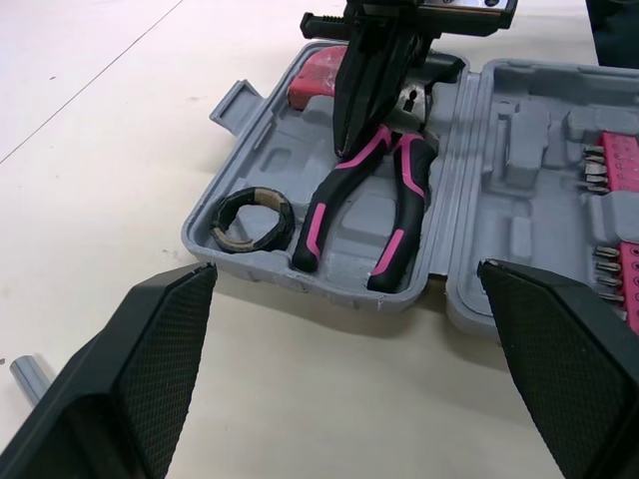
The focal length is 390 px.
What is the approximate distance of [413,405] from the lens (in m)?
0.164

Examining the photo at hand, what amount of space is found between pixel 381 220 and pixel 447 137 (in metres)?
0.068

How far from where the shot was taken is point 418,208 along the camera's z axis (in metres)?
0.195

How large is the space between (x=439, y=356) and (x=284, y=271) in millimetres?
80

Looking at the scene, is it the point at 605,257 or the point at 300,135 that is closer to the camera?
the point at 605,257

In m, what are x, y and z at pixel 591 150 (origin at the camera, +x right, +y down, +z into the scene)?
(0.152, -0.053, 0.211)

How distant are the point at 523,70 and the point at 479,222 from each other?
127 mm

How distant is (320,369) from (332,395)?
0.013 meters

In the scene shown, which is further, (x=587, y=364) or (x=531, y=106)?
(x=531, y=106)

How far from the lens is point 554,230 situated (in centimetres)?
19.4

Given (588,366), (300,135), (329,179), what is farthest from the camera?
(300,135)

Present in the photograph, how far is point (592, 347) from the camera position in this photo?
61 millimetres

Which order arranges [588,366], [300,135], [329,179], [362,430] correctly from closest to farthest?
[588,366]
[362,430]
[329,179]
[300,135]

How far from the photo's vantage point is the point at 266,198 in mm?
219

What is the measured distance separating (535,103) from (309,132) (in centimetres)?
14.3

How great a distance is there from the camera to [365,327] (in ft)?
0.613

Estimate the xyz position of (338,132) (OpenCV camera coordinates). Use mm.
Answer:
(13, -61, 210)

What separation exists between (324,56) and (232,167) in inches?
4.57

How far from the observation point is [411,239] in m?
0.185

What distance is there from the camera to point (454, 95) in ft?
0.818

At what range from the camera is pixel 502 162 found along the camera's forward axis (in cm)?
22.0

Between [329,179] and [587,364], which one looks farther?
[329,179]

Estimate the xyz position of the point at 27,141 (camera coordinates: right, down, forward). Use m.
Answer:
(-0.238, -0.087, 0.325)
